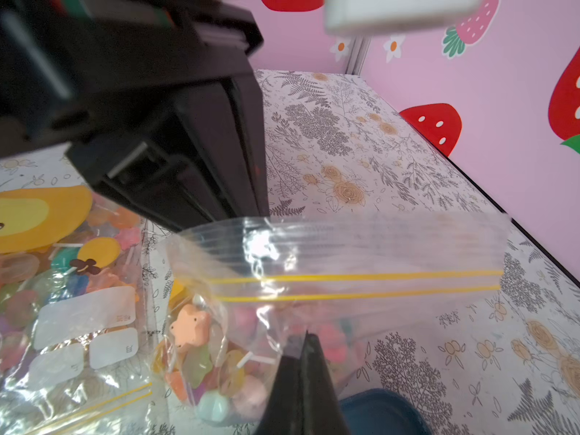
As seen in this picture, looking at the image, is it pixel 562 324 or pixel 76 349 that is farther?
pixel 562 324

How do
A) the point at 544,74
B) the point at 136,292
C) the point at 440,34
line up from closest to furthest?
the point at 136,292 < the point at 544,74 < the point at 440,34

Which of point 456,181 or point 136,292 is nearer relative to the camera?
point 136,292

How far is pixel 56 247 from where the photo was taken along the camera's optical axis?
0.667ft

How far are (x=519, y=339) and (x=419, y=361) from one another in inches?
4.92

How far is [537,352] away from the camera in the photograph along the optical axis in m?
0.237

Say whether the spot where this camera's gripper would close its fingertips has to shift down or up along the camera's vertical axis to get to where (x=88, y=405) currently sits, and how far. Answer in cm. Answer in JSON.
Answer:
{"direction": "down", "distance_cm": 6.2}

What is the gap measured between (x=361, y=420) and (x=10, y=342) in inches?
9.55

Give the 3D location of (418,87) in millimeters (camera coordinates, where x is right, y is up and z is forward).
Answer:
(280, 263, 512)

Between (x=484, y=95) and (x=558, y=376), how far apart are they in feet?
1.279

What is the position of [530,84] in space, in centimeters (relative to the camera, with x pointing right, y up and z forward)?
(36.1, 18.6, 34.5)

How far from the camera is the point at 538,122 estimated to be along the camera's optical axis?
13.54 inches

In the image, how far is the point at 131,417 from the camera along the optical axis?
0.165 metres

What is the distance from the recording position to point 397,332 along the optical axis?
227 mm

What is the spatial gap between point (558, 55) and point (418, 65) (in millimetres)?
235

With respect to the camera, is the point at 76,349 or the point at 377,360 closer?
the point at 76,349

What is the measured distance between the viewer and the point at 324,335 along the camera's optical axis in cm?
8.5

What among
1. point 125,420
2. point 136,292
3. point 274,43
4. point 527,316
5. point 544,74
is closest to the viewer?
point 125,420

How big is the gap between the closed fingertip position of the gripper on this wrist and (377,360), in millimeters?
149

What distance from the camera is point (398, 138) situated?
1.506 ft

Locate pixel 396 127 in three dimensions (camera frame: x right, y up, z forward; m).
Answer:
(0.217, 0.170, 0.483)

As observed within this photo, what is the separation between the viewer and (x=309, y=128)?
1.392ft

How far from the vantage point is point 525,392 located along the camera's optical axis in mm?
212

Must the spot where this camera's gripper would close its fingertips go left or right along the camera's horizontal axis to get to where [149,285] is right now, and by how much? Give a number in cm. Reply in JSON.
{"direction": "left", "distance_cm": 12.7}

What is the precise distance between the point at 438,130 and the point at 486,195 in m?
0.153

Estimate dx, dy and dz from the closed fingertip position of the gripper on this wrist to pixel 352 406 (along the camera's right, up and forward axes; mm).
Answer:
(42, -81, 84)

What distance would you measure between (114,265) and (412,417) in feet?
0.855
